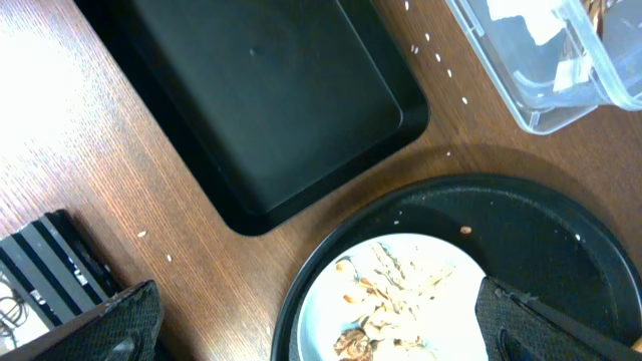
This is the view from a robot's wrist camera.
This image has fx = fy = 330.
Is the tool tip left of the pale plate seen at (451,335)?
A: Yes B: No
A
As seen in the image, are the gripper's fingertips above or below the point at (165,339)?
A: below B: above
B
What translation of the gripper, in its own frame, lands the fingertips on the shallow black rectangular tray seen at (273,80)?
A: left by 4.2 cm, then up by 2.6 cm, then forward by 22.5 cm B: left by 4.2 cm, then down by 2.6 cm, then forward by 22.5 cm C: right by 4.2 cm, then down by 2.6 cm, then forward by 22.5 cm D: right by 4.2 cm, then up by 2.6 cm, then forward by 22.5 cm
A
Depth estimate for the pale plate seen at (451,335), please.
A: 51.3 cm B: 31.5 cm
B
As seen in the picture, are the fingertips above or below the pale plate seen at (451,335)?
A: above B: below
A
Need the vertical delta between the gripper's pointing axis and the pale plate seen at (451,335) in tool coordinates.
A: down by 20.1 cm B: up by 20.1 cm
A
